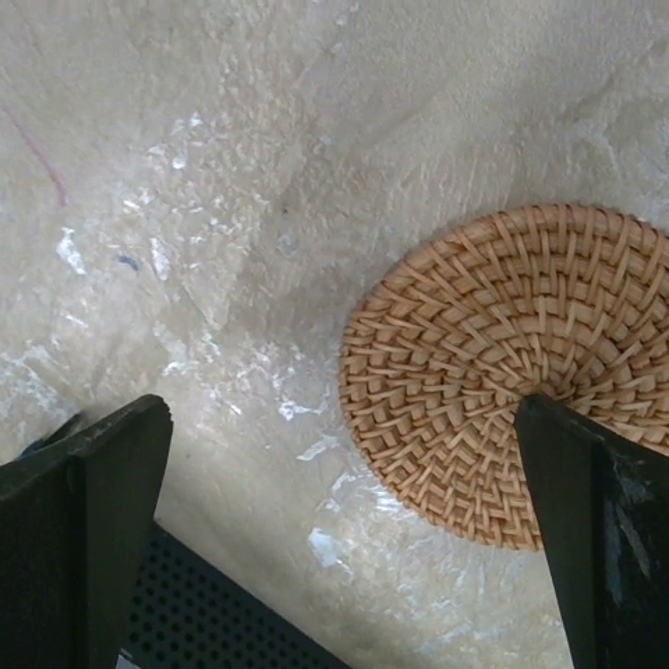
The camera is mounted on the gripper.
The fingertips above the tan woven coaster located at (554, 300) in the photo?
No.

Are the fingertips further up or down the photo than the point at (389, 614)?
The fingertips are further up in the photo.

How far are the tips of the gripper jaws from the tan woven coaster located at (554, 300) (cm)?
That's about 5.6 cm.

